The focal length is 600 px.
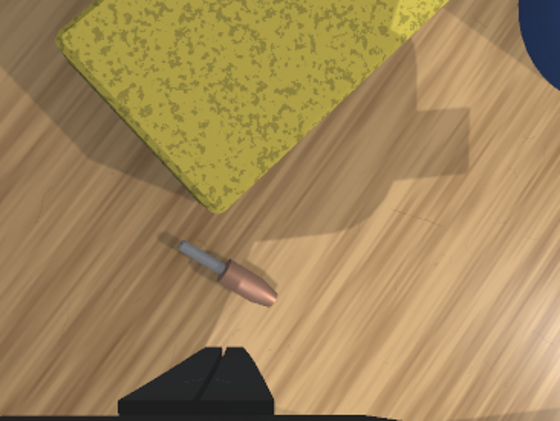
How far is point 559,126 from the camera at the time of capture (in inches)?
9.68

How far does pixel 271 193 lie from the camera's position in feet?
0.720

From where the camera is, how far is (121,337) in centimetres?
21.1

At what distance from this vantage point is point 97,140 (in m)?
0.203

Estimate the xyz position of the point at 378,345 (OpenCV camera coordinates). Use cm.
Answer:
(3.8, 5.1, 23.5)

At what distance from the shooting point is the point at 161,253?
212 mm

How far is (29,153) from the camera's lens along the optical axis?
19.8cm

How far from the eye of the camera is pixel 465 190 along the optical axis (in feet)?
0.782

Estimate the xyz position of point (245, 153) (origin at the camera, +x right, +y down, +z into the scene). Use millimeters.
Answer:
(-11, -18, 184)

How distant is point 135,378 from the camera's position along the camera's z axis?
0.702ft

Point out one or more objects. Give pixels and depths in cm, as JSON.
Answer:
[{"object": "sponge", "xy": [257, 16], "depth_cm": 18.1}, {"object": "plug", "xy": [234, 276], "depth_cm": 21.0}]

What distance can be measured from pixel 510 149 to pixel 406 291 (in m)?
0.071
